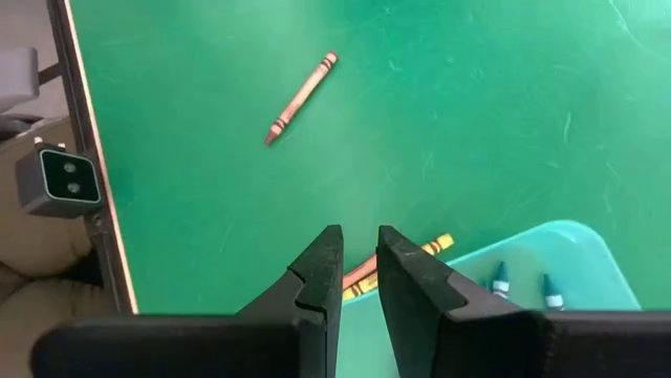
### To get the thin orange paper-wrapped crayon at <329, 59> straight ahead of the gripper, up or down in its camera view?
Up

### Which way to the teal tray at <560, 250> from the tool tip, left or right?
Right

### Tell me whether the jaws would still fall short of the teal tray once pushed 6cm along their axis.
Yes

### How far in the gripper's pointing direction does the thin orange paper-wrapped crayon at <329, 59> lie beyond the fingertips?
Approximately 19.4cm

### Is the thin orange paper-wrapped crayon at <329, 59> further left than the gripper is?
Yes

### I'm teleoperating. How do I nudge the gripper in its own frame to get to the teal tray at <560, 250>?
Right 13.3cm / down 5.8cm / forward 9.1cm

